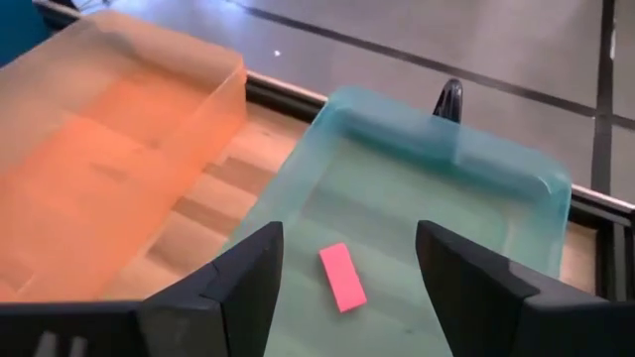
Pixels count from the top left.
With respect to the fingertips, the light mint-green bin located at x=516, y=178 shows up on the right side of the frame.
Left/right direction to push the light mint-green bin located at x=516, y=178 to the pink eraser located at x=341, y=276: left.
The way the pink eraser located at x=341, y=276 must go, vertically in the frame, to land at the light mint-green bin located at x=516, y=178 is up.
